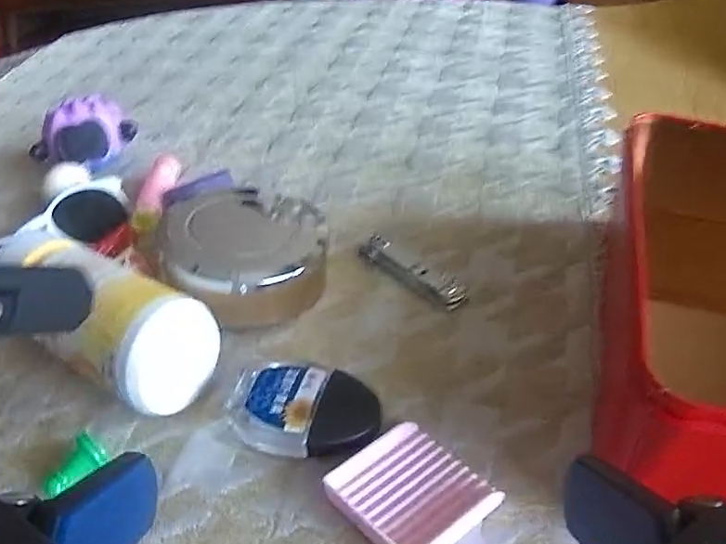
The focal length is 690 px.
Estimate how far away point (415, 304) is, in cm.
29.7
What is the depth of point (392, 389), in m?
0.260
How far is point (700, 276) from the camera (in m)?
0.296
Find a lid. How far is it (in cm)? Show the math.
Position in the image: (230, 242)
Opposite edges: (160, 247), (326, 236)
Size in the image = √((326 − 160)² + (247 − 236)²) = 166 px
Actual size ≈ 7.4 cm
Depth = focal length × actual size / size in the image = 690 × 7.4 / 166 = 30.8 cm
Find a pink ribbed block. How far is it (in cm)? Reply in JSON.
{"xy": [401, 489], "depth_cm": 21.5}
